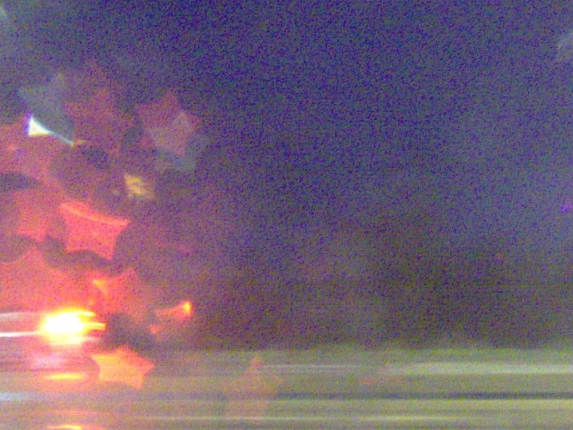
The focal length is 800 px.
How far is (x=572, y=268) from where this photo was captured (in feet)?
108

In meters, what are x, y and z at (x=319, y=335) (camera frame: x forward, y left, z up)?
(35.85, -1.50, -5.26)

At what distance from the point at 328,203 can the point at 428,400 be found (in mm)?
31601

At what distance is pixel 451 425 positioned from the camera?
9.08m

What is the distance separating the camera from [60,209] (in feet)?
149

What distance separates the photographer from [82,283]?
4468 centimetres

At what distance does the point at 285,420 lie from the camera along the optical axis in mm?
9938

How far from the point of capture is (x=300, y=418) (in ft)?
33.0

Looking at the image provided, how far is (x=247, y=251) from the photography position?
72.1 m

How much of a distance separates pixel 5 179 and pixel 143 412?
3314cm

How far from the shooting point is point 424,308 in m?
34.3

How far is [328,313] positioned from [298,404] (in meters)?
24.0

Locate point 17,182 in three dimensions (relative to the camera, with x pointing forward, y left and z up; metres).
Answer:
(42.21, 12.98, 1.42)

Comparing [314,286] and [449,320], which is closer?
[449,320]

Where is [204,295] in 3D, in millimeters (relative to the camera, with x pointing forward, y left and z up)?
(55696, 5482, -5395)

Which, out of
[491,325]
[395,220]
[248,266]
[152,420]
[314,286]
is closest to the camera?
[152,420]

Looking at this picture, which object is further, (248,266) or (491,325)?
(248,266)

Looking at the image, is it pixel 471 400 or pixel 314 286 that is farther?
pixel 314 286

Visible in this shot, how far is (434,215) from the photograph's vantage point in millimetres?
33879

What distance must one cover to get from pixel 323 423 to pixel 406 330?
84.8ft

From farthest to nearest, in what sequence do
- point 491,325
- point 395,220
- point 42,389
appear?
point 395,220 → point 491,325 → point 42,389

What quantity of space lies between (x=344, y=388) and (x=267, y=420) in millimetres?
2280

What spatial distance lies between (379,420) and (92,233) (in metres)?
37.8
